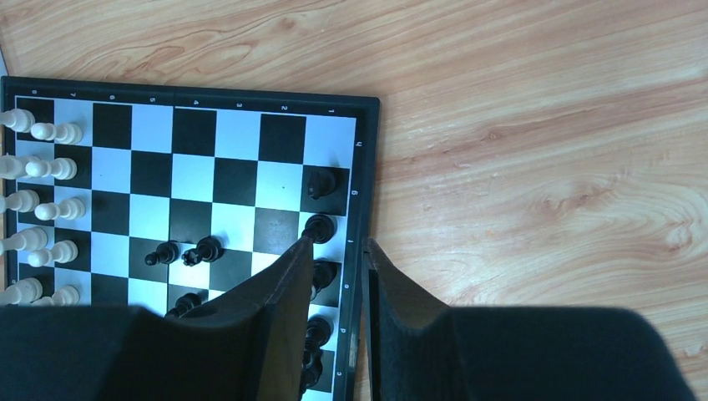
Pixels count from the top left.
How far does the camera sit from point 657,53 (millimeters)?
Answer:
219 mm
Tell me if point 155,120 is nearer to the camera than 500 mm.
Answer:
yes
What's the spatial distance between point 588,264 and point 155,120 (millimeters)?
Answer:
311 mm
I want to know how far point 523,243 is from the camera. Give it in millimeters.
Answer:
240 mm
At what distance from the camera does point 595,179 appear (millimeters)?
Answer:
230 mm
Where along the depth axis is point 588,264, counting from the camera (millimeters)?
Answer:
235 mm
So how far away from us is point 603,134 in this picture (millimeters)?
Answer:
227 mm
